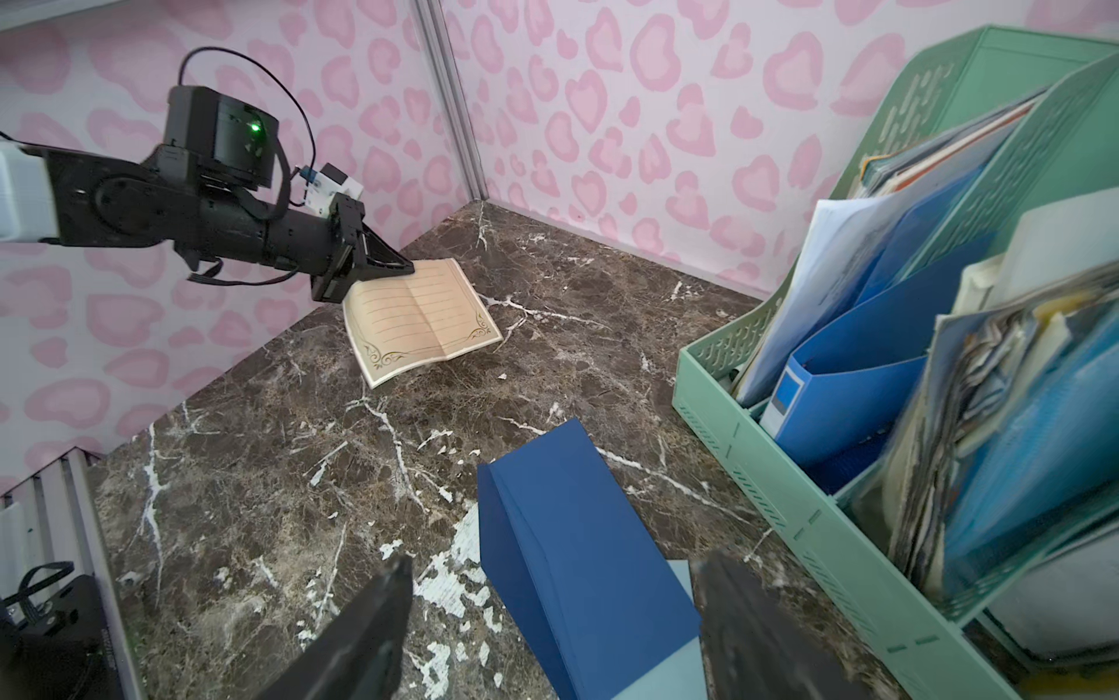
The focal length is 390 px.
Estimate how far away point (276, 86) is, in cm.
54.7
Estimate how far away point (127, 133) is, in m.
0.463
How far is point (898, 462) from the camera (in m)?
0.272
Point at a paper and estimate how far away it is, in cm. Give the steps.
Location: (417, 319)
Edge pixels: (350, 340), (476, 294)
Size in the image = √((476 - 350)² + (340 - 294)²) = 134 px
Actual size ≈ 15.3 cm
Depth = focal length · actual size / size in the image = 390 · 15.3 / 134 = 44.5 cm
